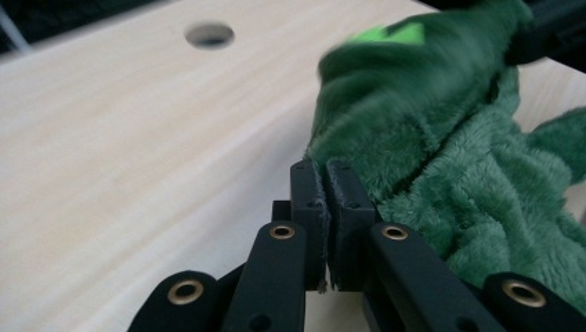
What depth would a depth sensor at the camera report for the fleece seen at [448, 172] (centimetres)?
=> 11.8 cm
For the spot at pixel [357, 126] and the spot at pixel [123, 181], whose distance to the camera is larger?
=> the spot at pixel [123, 181]
Who is nearer to the camera, the spot at pixel [429, 255] or the spot at pixel [156, 87]?
=> the spot at pixel [429, 255]
